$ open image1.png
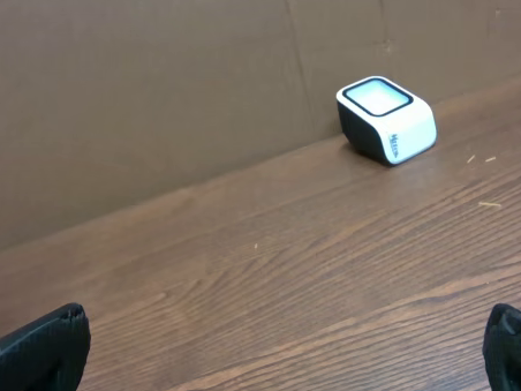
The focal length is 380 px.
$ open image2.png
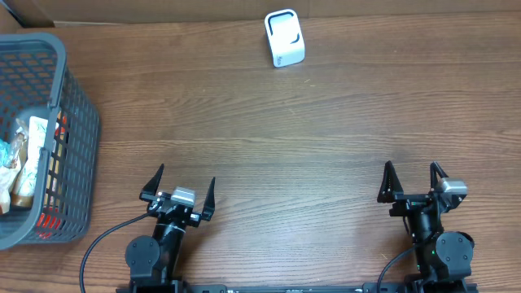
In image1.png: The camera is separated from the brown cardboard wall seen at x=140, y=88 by 57.9 centimeters.
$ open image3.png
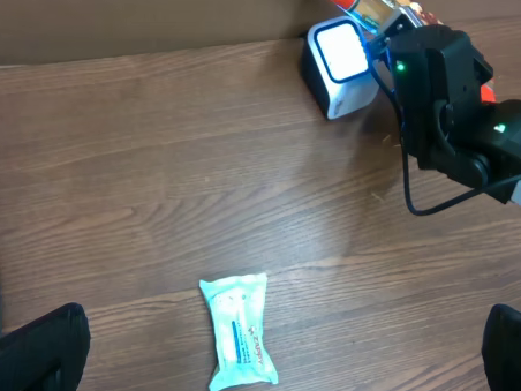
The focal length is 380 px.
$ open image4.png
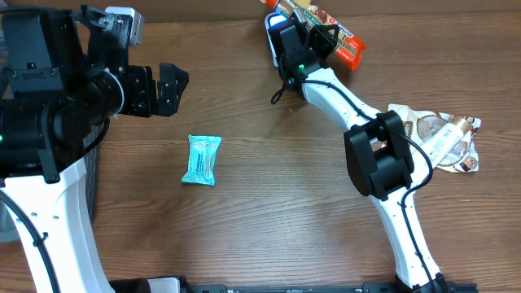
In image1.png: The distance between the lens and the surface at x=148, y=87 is 58.0 centimeters.
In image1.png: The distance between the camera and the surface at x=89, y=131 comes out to 59.9 centimeters.
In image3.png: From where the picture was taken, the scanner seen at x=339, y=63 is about 53.7 centimeters away.
